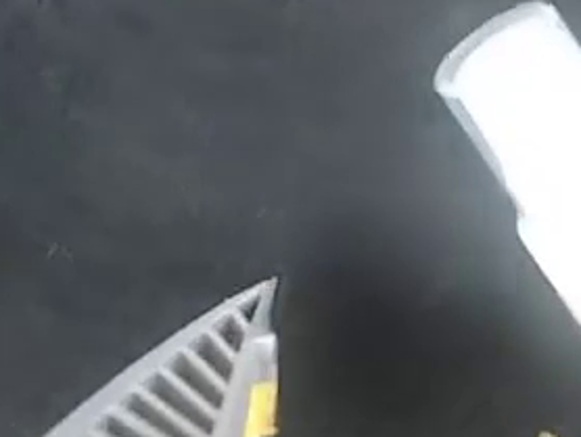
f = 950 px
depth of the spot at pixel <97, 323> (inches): 6
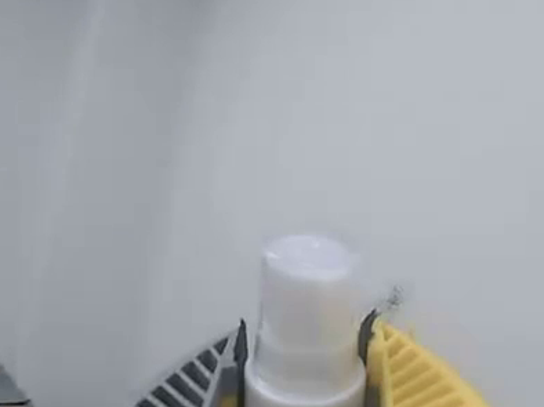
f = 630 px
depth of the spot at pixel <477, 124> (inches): 22
